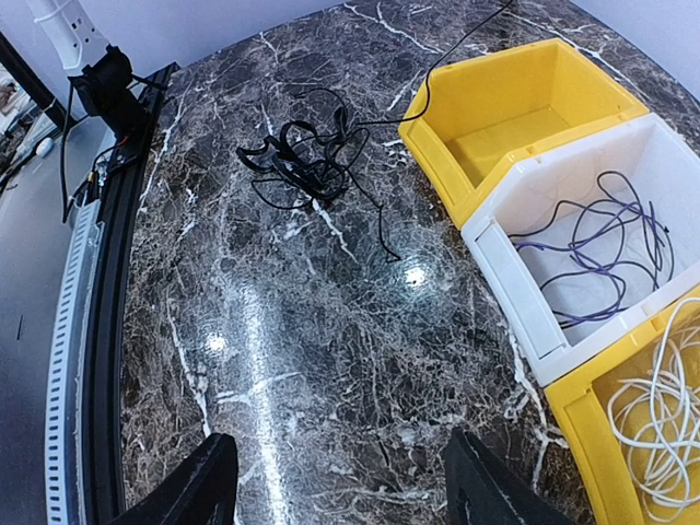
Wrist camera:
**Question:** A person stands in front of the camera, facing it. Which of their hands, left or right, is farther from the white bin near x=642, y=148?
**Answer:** Right.

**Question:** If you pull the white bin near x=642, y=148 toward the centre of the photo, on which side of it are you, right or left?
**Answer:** Left.

